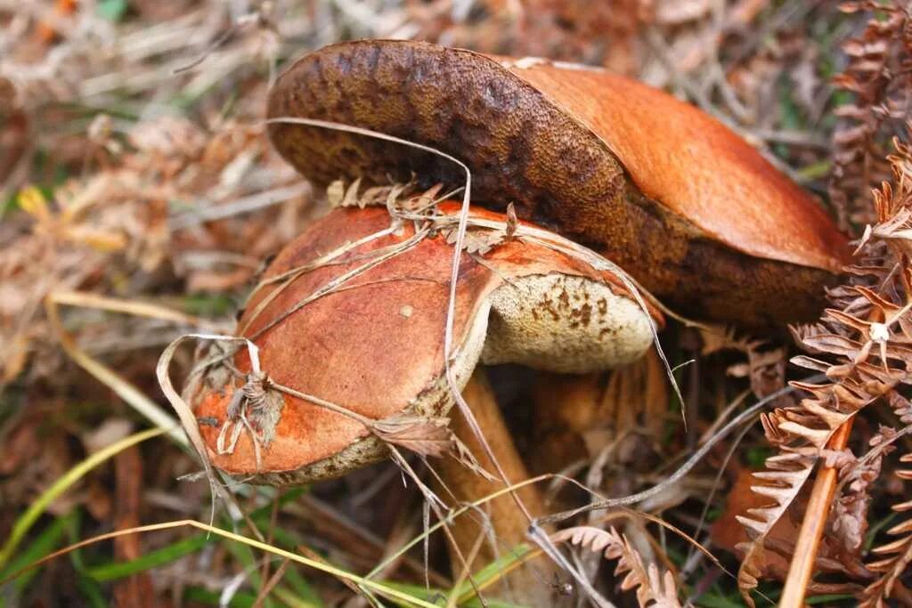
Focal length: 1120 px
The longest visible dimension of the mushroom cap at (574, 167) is 5.0 inches.
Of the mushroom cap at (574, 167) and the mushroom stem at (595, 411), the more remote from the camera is the mushroom stem.
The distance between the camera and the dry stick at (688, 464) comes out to 9.6 inches.
